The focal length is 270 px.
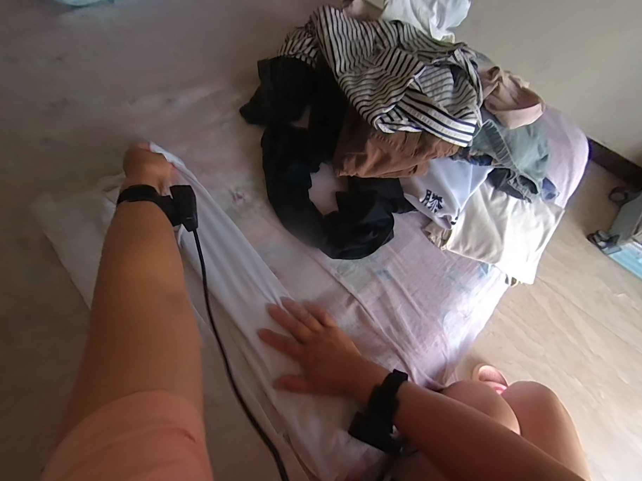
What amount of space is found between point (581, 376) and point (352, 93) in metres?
1.190

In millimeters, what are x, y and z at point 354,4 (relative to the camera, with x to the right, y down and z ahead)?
(91, -635, 727)

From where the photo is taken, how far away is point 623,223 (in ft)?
3.950

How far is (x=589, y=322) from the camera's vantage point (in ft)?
3.302

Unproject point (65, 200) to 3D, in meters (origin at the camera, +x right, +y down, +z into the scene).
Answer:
(-0.448, -0.070, 0.473)

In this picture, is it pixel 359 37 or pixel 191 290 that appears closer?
pixel 191 290

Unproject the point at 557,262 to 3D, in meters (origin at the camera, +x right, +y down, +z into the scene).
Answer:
(0.959, 0.091, 1.097)

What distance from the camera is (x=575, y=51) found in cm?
121.7

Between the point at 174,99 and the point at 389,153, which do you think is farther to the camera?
the point at 174,99

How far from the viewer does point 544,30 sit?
50.03 inches

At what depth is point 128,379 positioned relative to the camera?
19.0cm

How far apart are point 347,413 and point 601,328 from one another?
116.4 cm

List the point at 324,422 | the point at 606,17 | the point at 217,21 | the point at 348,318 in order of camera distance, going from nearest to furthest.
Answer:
the point at 324,422 < the point at 348,318 < the point at 217,21 < the point at 606,17

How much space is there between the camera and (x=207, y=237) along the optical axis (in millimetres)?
481

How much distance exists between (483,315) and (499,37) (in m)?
1.614

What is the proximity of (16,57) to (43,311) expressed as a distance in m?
0.688

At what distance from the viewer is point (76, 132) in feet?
1.887

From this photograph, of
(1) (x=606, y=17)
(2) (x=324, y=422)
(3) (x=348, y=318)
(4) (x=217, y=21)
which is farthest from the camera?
(1) (x=606, y=17)

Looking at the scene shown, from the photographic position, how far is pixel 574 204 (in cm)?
120.6

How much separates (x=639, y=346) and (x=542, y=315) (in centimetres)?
36.8

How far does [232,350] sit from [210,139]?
1.411 feet

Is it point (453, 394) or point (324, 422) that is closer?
point (324, 422)

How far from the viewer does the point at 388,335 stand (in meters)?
0.447
